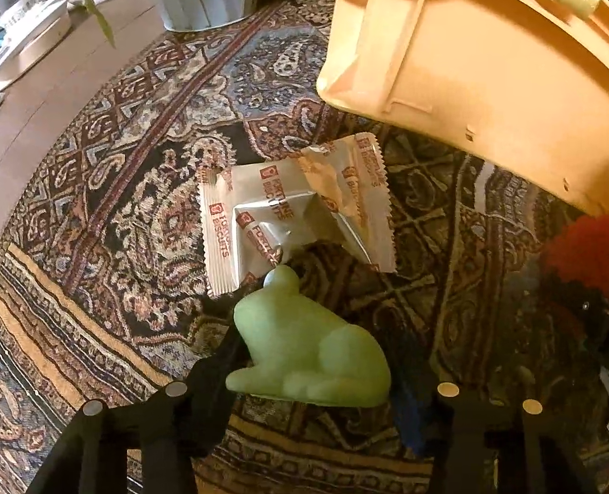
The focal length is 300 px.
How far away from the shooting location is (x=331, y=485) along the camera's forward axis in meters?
0.100

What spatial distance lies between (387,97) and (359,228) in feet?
0.298

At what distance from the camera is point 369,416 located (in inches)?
4.45

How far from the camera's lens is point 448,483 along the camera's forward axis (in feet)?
0.133

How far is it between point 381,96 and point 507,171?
106mm

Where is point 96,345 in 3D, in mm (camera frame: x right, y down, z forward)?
(-102, 47, 115)

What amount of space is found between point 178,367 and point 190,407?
54 millimetres

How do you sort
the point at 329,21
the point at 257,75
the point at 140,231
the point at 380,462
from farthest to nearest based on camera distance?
the point at 329,21
the point at 257,75
the point at 140,231
the point at 380,462

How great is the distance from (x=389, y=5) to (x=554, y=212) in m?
0.181

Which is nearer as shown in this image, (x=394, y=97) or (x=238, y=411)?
(x=238, y=411)

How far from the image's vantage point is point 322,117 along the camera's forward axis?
170 millimetres

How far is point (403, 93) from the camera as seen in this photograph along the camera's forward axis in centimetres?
15.4

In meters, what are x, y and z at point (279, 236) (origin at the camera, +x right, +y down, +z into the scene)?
(-0.010, -0.004, 0.117)

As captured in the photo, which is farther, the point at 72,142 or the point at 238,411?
the point at 72,142

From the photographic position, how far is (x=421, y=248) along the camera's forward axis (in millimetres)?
144

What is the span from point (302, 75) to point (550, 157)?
0.607ft

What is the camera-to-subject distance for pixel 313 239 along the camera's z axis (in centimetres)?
11.8

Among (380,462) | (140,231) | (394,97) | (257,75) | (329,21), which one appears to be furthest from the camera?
(329,21)

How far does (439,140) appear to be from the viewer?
15.9 cm

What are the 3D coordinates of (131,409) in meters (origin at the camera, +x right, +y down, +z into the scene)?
(-0.050, 0.046, 0.066)

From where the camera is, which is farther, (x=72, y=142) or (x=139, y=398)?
(x=72, y=142)

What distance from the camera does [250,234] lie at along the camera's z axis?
11.6cm

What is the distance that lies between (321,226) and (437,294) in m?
0.071
